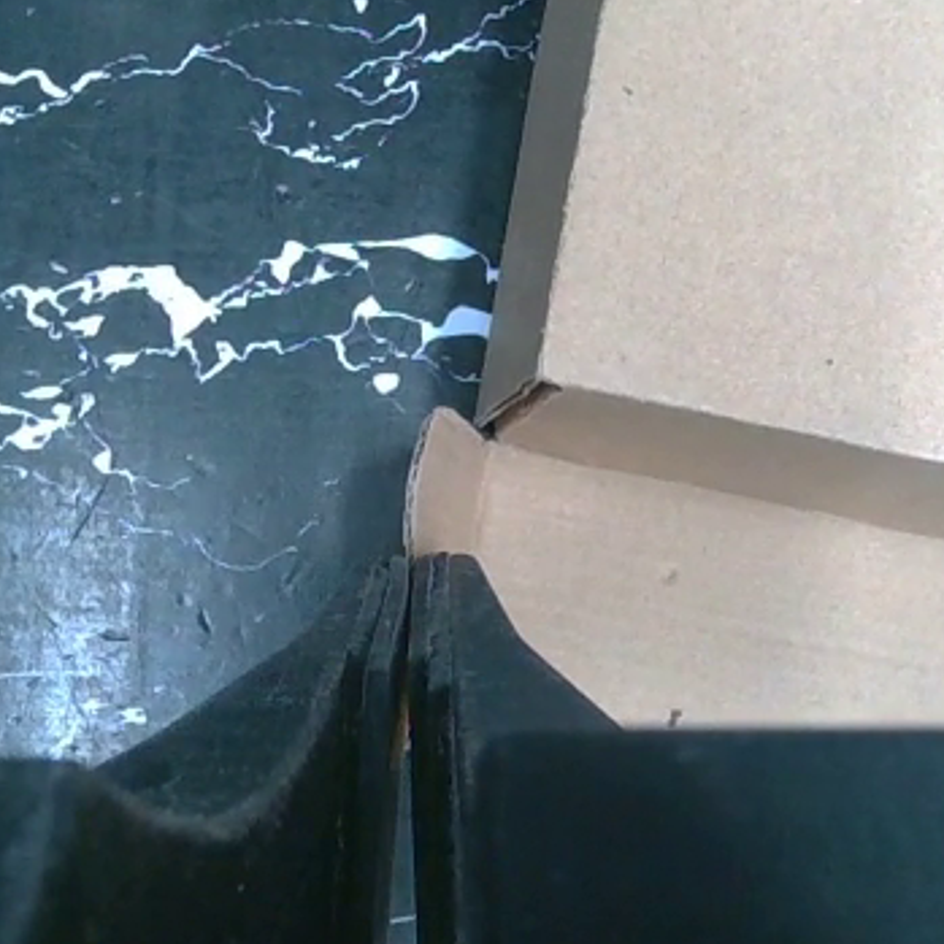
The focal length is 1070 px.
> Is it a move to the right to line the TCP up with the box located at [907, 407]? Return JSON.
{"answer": true}
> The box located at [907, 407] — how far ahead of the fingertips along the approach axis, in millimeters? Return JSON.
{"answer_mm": 9}
